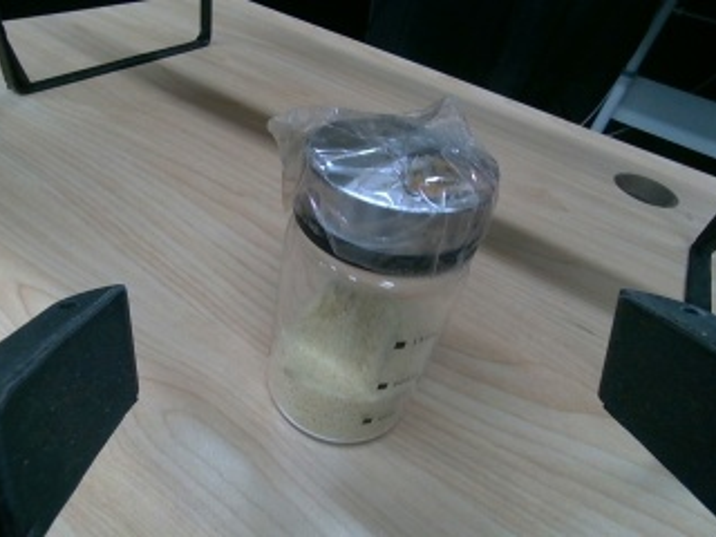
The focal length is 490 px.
Query: Which of the jar located at x=370, y=303 or the spot at x=211, y=220 is the shorter distance from the camera? Reply in plain English.
Result: The nearer one is the jar located at x=370, y=303.
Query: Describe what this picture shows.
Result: A clear jar of pale yellowish granules, its silver and black lid wrapped in clear plastic, stands between two dark gripper jaws on a light wooden surface.
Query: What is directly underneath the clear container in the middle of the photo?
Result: A light wood-grain tabletop
Query: I'm wondering how far the spot at x=428, y=249 is from the jar located at x=370, y=303. Reply in plain English.
Result: Straight line: 1 in.
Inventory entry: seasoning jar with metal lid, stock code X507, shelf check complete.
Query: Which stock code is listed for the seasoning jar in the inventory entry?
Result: X507
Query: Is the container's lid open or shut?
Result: Shut
Query: Camera-to-spot at x=428, y=249 range? Reply in plain English.
Result: About 5 in from the camera.
